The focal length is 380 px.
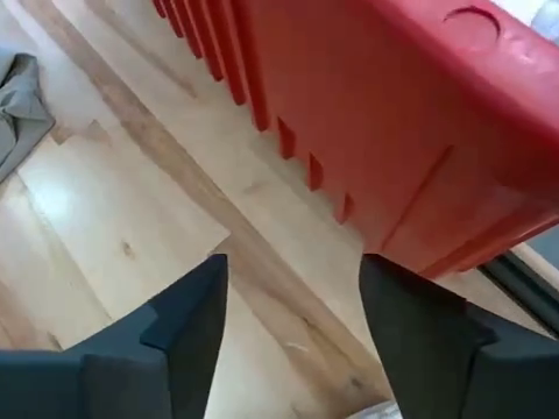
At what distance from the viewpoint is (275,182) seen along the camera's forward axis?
33.5 cm

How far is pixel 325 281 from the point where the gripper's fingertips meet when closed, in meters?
0.199

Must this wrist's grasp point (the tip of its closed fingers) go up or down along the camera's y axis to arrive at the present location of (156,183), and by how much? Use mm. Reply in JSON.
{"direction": "up", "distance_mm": 43}

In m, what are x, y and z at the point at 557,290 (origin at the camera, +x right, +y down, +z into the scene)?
(0.197, 0.057, 0.273)

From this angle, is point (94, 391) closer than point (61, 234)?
Yes

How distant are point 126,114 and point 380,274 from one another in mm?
355

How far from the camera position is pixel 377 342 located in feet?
0.311

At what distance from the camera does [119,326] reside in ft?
0.212

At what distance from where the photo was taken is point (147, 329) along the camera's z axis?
0.063 meters

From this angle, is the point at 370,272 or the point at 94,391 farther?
the point at 370,272

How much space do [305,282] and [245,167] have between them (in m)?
0.117

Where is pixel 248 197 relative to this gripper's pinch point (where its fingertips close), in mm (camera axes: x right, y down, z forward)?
(-35, -29, 224)

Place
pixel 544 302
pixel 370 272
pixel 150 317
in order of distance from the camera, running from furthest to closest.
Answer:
pixel 544 302
pixel 370 272
pixel 150 317

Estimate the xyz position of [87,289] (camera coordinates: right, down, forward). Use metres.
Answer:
(-0.165, 0.069, 0.322)

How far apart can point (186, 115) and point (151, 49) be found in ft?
0.325

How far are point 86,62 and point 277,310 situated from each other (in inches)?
13.30

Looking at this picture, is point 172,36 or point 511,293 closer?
point 511,293

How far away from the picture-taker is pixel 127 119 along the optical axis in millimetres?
376

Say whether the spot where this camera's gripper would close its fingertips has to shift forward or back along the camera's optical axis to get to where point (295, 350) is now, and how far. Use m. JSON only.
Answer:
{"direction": "forward", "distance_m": 0.178}

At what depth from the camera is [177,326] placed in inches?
2.53

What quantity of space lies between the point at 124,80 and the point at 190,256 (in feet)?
0.685

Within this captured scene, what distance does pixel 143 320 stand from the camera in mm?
66

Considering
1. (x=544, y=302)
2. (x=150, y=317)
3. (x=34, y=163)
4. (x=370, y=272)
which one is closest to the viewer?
(x=150, y=317)

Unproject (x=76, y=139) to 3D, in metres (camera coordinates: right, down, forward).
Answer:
(-0.205, -0.071, 0.375)

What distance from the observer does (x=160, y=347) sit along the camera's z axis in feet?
0.190

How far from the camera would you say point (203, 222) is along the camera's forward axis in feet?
1.083

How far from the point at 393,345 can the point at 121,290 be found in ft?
0.930
